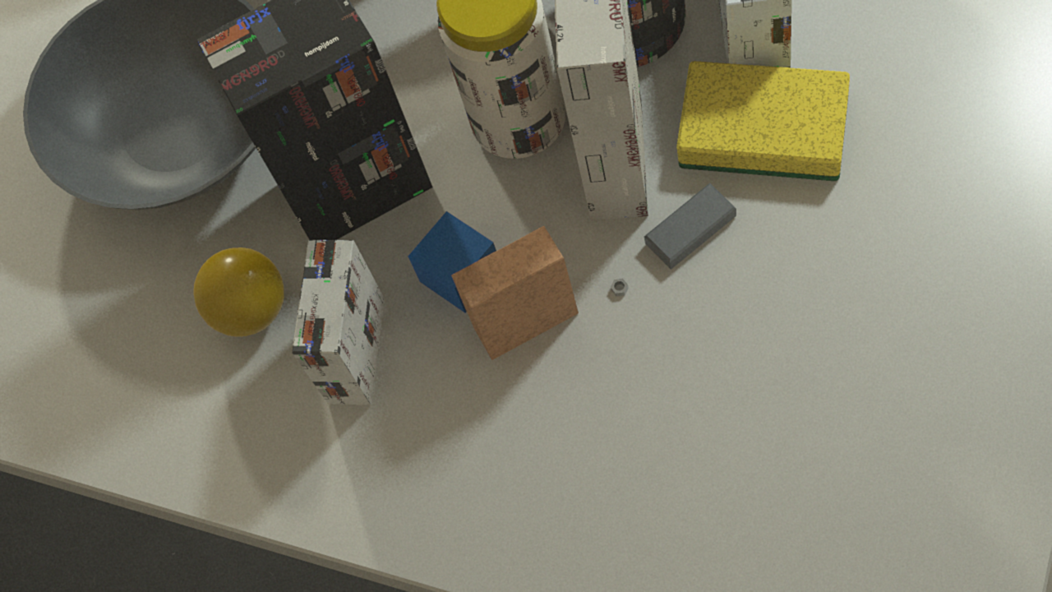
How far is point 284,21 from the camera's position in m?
0.94

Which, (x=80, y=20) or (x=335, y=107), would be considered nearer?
(x=335, y=107)

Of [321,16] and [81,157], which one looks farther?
[81,157]

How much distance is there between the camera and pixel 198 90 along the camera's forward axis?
1135 mm

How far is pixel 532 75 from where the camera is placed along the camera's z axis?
999 millimetres

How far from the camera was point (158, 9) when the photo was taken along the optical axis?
1.13 m

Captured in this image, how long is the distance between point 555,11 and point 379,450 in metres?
0.29

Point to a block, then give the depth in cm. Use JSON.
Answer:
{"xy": [448, 256], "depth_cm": 101.6}

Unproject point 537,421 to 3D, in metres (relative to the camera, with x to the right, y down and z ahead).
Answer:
(0.007, 0.077, 1.005)

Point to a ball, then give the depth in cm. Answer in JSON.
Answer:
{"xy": [238, 292], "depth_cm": 101.0}

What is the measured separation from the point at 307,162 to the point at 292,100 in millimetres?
65

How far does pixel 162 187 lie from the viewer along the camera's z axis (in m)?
1.10

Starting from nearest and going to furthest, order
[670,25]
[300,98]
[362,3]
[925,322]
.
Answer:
[300,98], [925,322], [670,25], [362,3]

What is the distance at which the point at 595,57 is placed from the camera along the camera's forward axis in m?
0.89

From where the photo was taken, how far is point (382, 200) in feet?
3.49

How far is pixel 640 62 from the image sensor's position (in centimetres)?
108.9

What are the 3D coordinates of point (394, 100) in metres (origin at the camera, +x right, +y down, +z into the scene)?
(-0.079, -0.117, 0.980)

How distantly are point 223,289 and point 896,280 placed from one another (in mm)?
416

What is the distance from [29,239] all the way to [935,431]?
1.998 feet
